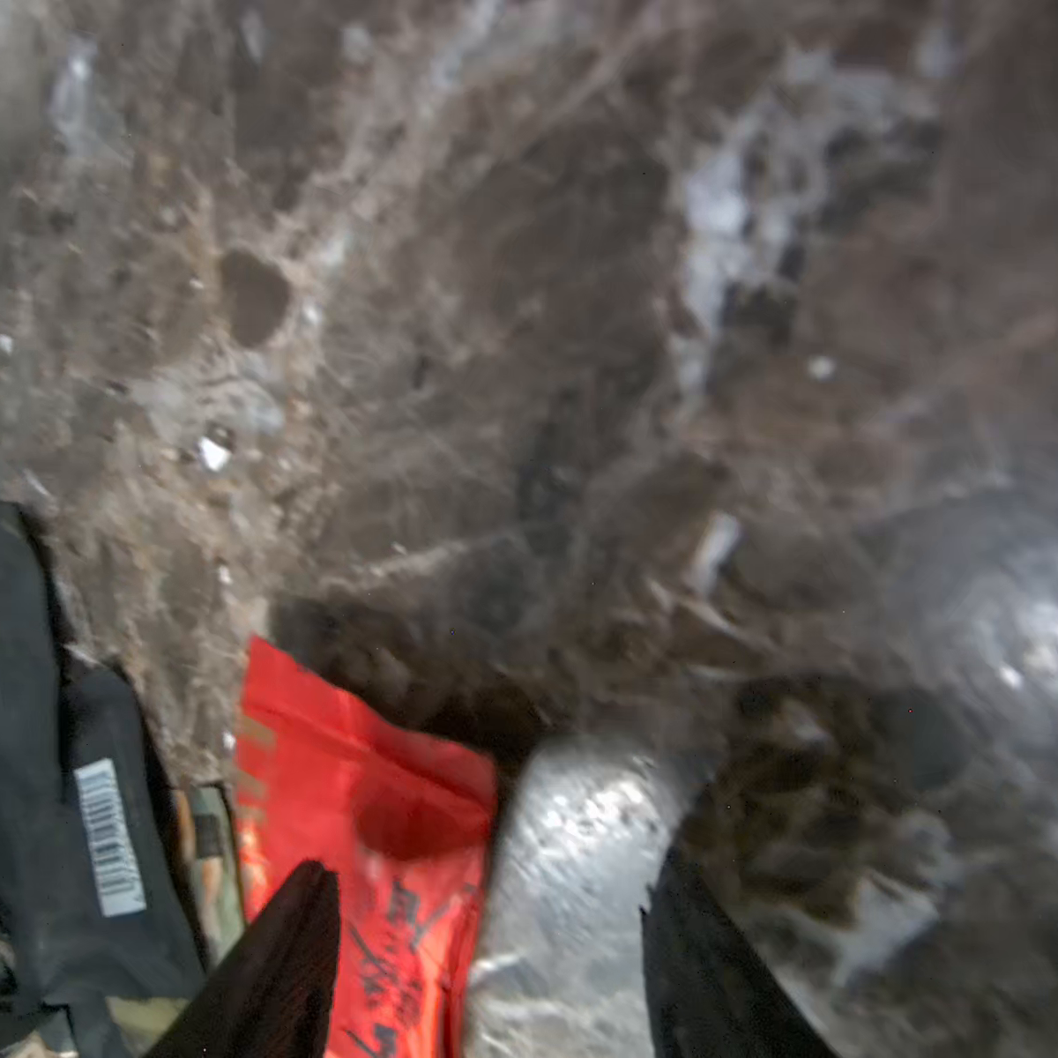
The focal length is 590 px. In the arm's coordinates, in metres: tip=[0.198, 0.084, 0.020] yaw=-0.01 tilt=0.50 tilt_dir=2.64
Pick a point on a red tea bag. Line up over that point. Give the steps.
Red tea bag: pixel (369, 806)
Spot straight below the gripper: (516, 829)
Gap right in the image ≈ -0.023 m
Gap up in the image ≈ 0.006 m
Image right, in the arm's axes = (cos(yaw), sin(yaw)) = (cos(-0.01), sin(-0.01)) = (1.000, -0.010)
Image up, in the arm's axes = (-sin(yaw), cos(yaw)) = (0.010, 1.000)
Move = gap right × image right + gap up × image up = -0.023 × (1.000, -0.010) + 0.006 × (0.010, 1.000) = (-0.023, 0.006) m
New position = tip + move = (0.198, 0.084) + (-0.023, 0.006) = (0.175, 0.090) m
Distance to move = √((-0.023)² + 0.006²) = 0.024 m
Lined up before moving (within 0.02 m)? 0.024 ≥ 0.02, so no
